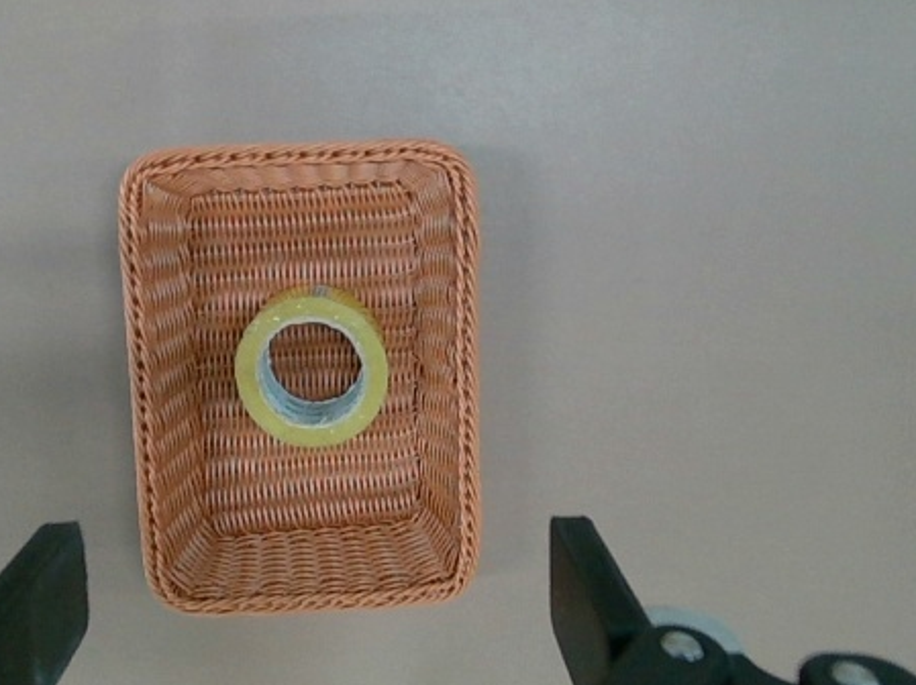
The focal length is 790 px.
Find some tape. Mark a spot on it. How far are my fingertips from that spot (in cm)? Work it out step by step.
Where the fingertips would meet: at (318, 533), depth: about 16.4 cm
Tape: at (264, 386), depth: about 57.8 cm
Forward = object depth - fingertip depth = 57.8 - 16.4 = 41.4 cm
Right of the fingertips: about -6.7 cm
Down from the fingertips: about 4.3 cm
Straight-line distance = sqrt(forward^2 + right^2 + down^2) = sqrt(41.4^2 + (-6.7)^2 + 4.3^2) = 42.2 cm
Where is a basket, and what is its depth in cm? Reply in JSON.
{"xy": [302, 155], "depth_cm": 54.7}
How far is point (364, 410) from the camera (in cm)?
57.6
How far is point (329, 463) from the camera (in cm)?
62.8
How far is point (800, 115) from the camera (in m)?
0.60
